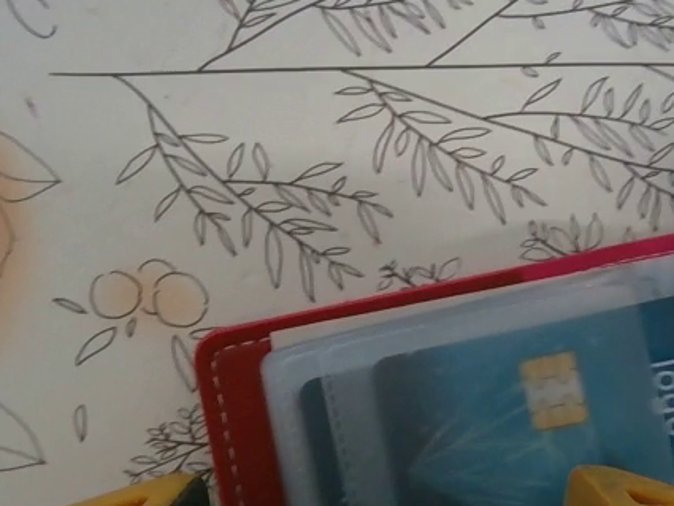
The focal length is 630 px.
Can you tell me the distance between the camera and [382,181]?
11.1cm

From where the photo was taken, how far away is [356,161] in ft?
0.364

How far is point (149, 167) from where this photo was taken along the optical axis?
108 mm

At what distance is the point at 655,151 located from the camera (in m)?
0.115

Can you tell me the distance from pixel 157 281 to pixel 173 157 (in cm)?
2.1

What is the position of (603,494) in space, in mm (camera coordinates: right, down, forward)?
(34, 31, 77)

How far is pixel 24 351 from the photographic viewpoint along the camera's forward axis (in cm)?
10.5

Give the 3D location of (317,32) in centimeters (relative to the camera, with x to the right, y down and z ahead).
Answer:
(-0.3, -3.9, 11.2)

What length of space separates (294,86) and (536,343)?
60 mm

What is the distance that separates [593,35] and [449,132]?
3.4 cm

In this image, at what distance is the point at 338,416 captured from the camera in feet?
0.316

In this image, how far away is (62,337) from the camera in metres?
0.106

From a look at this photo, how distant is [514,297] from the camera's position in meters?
0.102

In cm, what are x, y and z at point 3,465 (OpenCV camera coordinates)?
(-5.5, 3.5, 10.4)

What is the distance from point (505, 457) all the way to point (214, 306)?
0.176 ft

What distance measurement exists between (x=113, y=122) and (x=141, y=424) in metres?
0.051

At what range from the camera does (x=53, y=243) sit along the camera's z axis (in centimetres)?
10.7

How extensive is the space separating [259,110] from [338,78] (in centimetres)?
1.5
